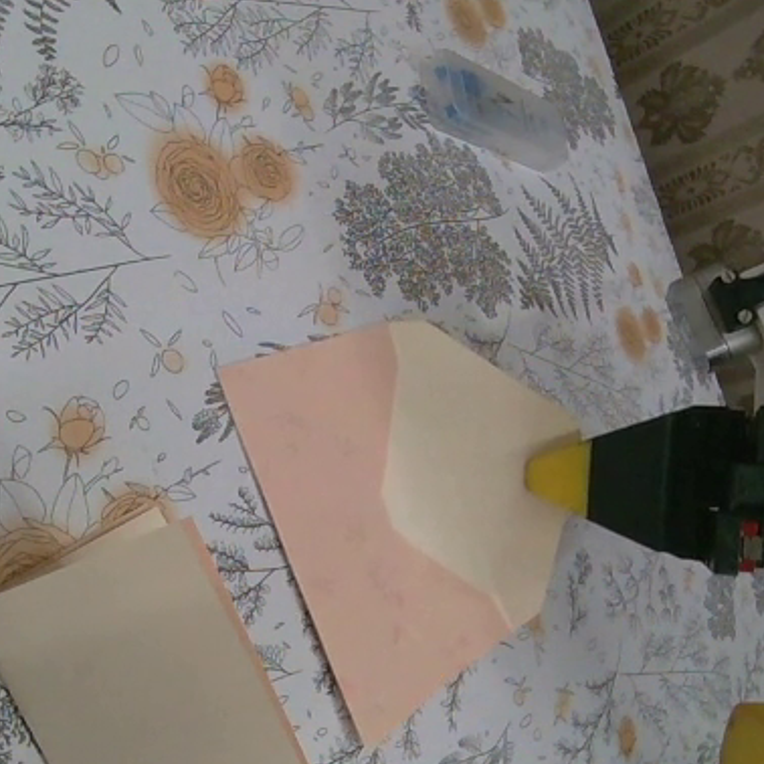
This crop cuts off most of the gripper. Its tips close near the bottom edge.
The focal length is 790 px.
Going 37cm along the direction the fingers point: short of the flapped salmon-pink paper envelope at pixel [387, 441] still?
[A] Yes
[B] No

B

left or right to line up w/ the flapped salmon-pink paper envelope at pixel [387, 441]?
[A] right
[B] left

A

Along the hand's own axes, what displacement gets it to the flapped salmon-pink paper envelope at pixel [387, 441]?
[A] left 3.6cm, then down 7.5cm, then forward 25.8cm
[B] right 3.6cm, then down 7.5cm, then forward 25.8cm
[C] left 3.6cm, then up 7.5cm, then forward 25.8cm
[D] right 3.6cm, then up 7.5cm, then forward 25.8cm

B

